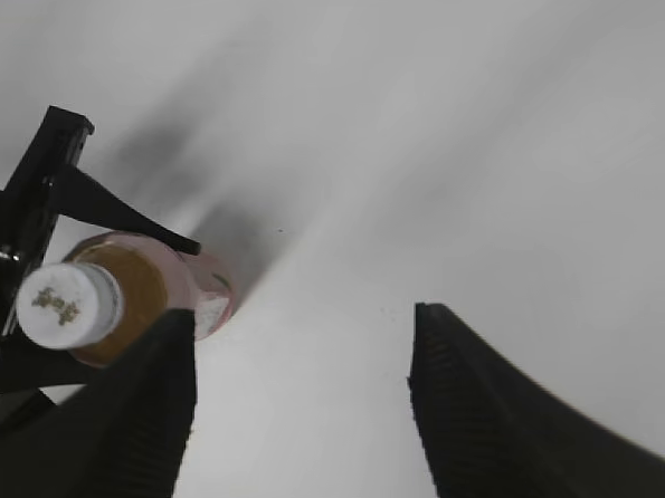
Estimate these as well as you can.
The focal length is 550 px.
How far left/right must the TCP travel to sit in line with the cap at (67, 305)?

About 7.7 centimetres left, I think.

What is the depth gap between the gripper fingertips and the cap at (67, 305), along the approach direction only?

5.9 centimetres.

